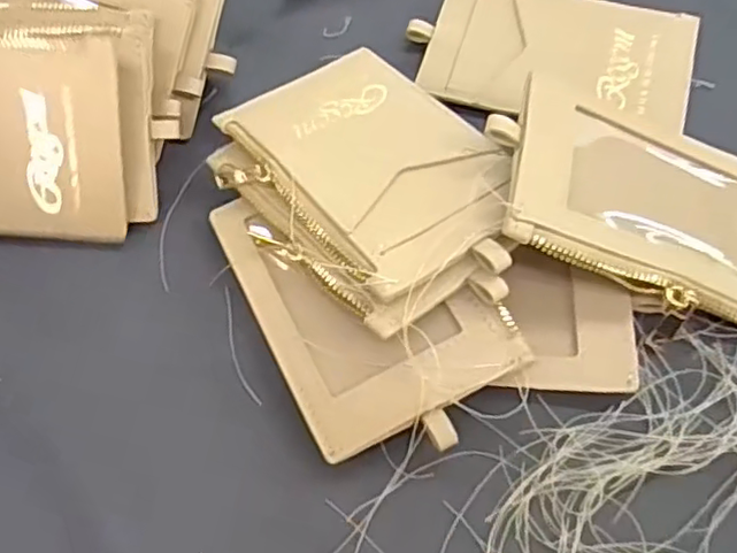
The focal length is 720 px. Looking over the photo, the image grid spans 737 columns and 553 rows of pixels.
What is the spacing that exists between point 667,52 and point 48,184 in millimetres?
261

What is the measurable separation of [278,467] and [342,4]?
0.725 ft

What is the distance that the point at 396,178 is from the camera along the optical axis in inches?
9.95

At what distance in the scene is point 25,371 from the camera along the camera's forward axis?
24.8cm

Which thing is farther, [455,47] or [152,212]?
[455,47]

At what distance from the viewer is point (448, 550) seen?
8.60 inches

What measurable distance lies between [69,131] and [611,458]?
0.718ft

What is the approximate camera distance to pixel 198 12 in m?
0.29

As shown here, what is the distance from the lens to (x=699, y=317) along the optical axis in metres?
0.26

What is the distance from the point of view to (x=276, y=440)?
0.24 m

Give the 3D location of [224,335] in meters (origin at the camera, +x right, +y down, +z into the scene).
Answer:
(-0.053, 0.021, 0.258)

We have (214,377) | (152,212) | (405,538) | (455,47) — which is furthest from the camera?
(455,47)

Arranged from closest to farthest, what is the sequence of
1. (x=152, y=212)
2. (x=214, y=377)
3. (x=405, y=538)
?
(x=405, y=538), (x=214, y=377), (x=152, y=212)

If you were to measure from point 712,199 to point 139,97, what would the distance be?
8.53 inches

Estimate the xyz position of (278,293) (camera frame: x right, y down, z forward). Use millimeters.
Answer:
(-32, 6, 253)

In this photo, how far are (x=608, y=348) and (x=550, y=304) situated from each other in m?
0.02

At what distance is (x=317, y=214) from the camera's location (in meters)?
0.24

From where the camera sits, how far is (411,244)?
23.4 cm

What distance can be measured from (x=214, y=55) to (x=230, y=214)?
0.08 meters

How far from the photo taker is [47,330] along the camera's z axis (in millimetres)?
260

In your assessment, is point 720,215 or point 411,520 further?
point 720,215

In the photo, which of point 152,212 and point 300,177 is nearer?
point 300,177

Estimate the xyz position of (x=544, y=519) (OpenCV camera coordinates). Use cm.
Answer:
(5.3, 7.4, 22.4)
